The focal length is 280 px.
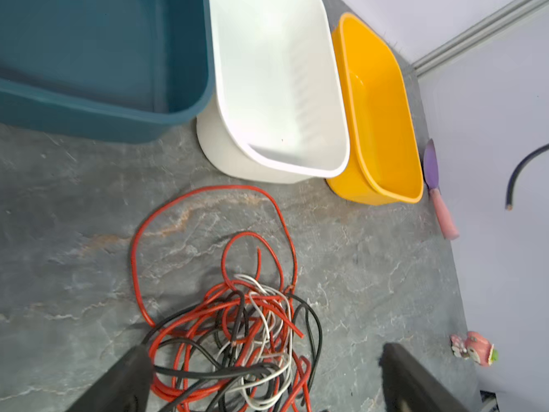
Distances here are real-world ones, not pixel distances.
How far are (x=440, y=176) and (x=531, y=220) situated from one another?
0.596 ft

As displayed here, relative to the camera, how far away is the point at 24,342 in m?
0.15

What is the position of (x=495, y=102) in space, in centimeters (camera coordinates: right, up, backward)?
(48.6, 21.5, -64.1)

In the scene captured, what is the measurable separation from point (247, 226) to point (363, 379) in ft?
0.74

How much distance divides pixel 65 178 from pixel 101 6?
5.59 inches

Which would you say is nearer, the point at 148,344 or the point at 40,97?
the point at 40,97

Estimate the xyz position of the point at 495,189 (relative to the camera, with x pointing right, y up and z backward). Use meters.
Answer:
(0.460, 0.032, -0.607)

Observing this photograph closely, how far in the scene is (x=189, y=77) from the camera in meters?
0.22

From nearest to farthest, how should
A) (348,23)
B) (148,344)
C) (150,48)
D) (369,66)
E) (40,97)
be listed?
(40,97)
(148,344)
(150,48)
(348,23)
(369,66)

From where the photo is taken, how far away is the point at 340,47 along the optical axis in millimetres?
350

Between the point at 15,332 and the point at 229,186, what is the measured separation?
0.18 metres

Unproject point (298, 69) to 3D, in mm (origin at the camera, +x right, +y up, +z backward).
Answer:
(30, 163, -358)

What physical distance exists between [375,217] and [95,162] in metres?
0.38

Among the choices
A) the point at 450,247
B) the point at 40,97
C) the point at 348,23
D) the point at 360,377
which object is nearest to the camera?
the point at 40,97

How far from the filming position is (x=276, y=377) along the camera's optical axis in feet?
0.63

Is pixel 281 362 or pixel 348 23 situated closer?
pixel 281 362

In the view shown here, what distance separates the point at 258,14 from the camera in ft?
1.15

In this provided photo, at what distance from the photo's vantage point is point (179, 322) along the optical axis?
199 mm

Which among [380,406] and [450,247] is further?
[450,247]

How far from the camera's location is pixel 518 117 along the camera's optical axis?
609 millimetres

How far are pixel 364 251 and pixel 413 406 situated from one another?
33.3 centimetres

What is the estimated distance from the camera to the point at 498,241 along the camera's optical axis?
586 mm

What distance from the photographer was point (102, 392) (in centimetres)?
6.9
